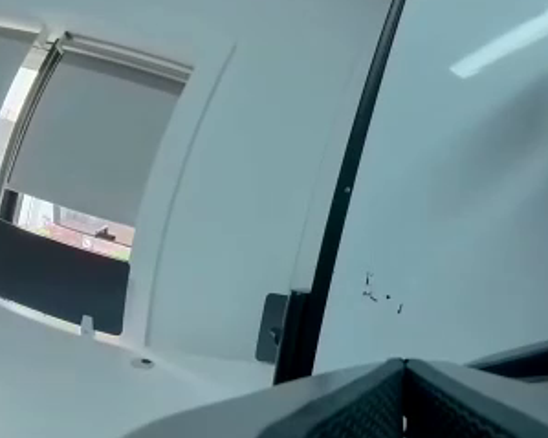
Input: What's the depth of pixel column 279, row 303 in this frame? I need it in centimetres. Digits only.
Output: 88.9
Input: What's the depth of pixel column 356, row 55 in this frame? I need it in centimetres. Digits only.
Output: 109.6
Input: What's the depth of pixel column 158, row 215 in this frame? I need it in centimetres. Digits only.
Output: 98.5
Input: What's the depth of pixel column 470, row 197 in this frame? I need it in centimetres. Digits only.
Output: 20.5
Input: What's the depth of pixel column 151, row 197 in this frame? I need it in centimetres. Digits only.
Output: 98.5
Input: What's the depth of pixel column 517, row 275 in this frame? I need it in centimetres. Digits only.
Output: 16.7
